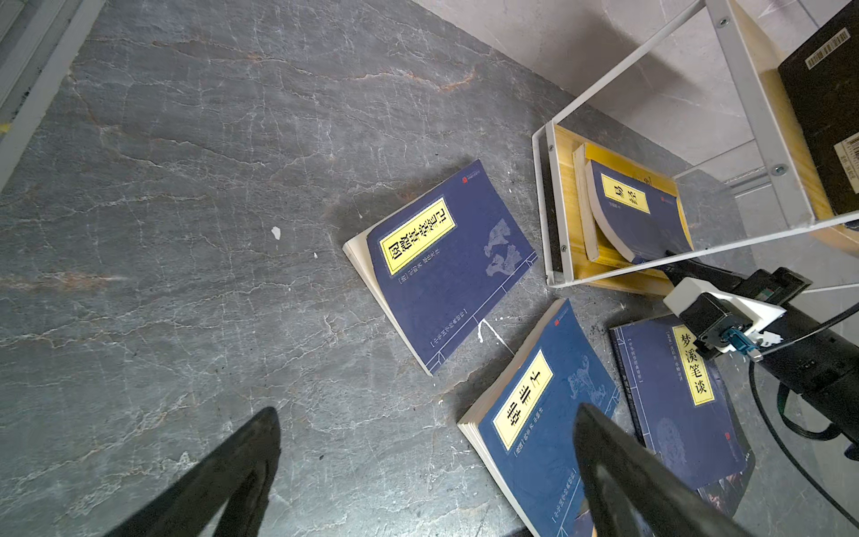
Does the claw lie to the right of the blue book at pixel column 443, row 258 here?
no
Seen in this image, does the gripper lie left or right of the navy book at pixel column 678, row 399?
left
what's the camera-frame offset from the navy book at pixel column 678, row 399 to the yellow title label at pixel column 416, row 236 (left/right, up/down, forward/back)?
left 32.0 cm, up 18.4 cm, back 9.7 cm
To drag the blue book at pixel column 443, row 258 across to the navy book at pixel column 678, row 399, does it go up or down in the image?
down
